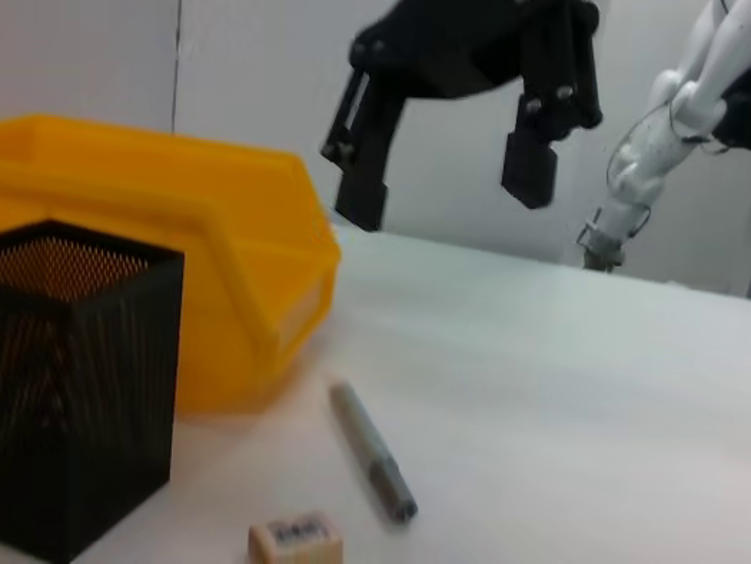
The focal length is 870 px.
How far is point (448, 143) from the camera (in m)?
0.817
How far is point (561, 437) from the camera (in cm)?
47.2
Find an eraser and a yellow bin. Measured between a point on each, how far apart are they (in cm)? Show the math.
Eraser: at (308, 538), depth: about 34.0 cm
Yellow bin: at (238, 206), depth: about 54.1 cm
Offset across the image: about 14.3 cm
Depth offset = 54.1 - 34.0 = 20.1 cm
Distance = sqrt(offset across the image^2 + depth offset^2) = sqrt(14.3^2 + 20.1^2) = 24.7 cm
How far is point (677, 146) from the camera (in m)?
1.810
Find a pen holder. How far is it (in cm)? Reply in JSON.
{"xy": [50, 319], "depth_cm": 30.3}
